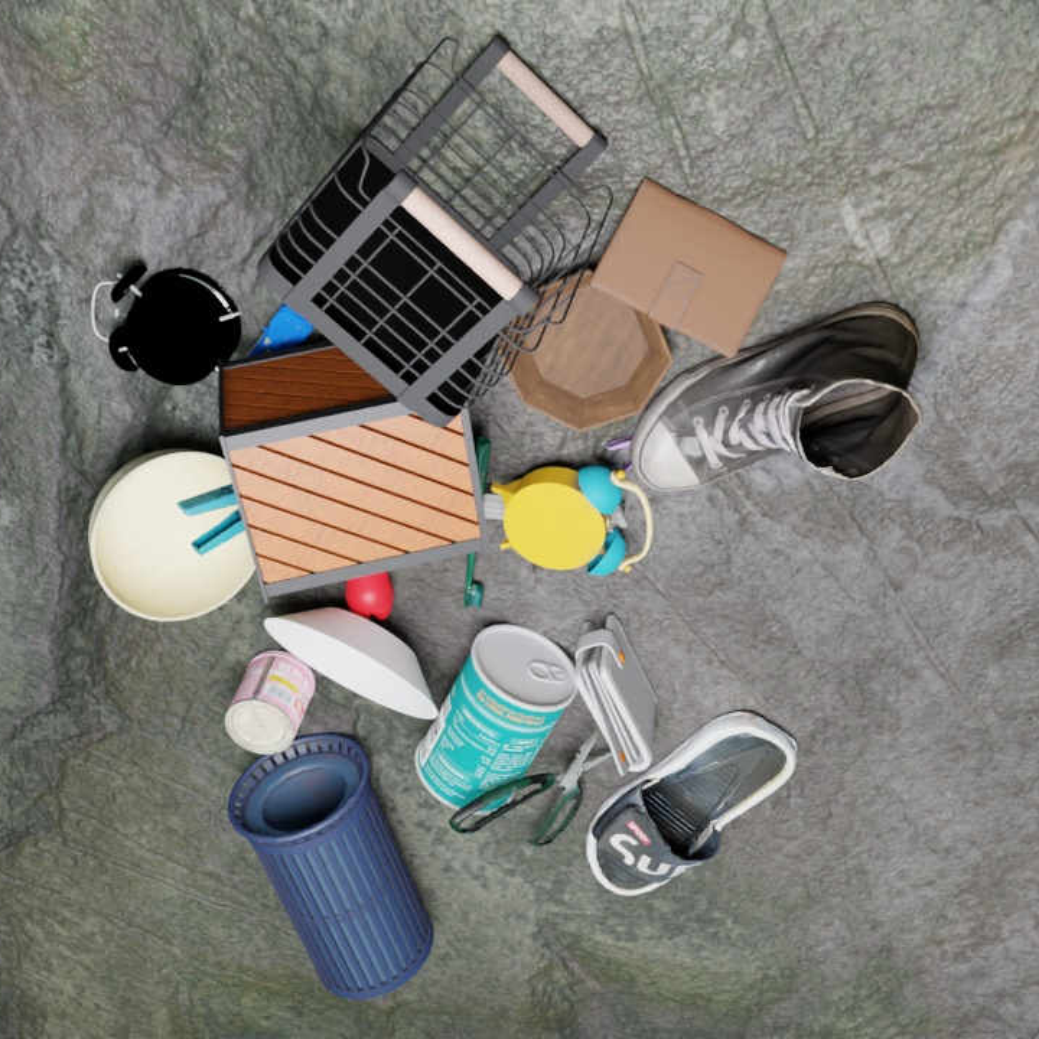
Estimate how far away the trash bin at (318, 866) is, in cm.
130.8
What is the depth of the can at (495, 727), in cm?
118.9
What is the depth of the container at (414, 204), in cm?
87.5
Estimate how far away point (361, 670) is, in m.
1.162
